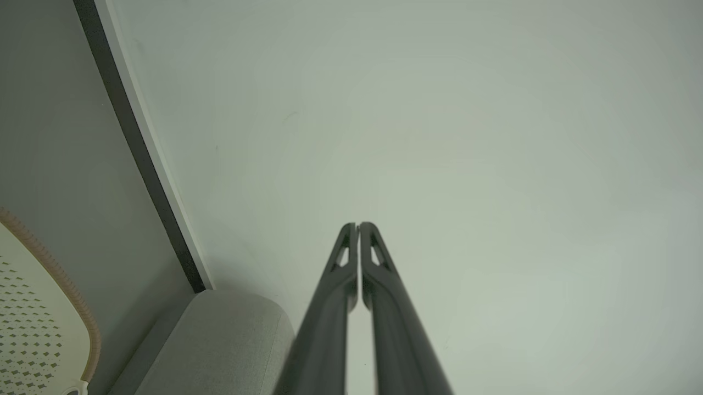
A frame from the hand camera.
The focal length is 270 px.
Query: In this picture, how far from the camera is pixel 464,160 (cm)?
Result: The depth is 60.9 cm.
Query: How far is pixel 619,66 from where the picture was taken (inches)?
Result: Roughly 19.3 in from the viewpoint.
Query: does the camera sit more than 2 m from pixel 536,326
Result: No.
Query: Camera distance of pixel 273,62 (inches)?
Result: It's 20.0 in away.
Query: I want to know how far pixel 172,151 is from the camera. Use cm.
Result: Pixel 172,151 sits about 60.4 cm away.
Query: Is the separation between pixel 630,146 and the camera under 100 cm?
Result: Yes.
